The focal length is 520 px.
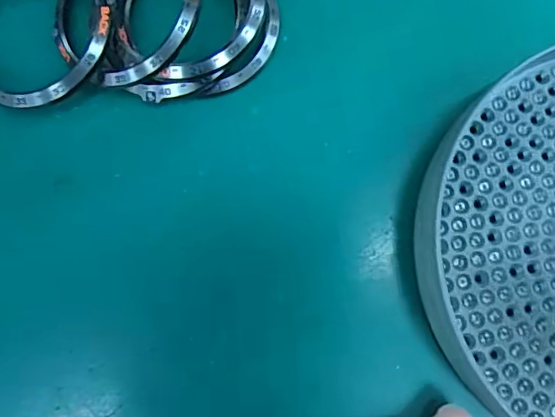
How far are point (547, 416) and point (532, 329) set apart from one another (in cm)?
2.1

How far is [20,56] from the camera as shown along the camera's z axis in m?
0.145

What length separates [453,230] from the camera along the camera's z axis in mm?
138

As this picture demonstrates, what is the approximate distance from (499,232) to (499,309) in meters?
0.020

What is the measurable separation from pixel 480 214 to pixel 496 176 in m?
0.012

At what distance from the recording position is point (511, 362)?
0.134 m

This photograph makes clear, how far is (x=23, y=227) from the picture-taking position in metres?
0.348

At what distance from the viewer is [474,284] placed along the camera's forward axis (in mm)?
137

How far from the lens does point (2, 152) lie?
328 millimetres

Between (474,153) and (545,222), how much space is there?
0.085 feet

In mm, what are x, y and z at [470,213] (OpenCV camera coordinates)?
(52, 1, 139)

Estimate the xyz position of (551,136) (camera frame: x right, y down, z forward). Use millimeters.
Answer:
(76, -20, 143)

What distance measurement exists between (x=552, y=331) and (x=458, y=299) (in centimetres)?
2.5

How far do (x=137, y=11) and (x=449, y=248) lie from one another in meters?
0.113

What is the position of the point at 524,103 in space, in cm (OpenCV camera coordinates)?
(6.9, -2.9, 14.5)

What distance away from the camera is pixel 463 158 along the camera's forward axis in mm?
142

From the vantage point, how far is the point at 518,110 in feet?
0.474

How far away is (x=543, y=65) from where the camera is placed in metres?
0.147
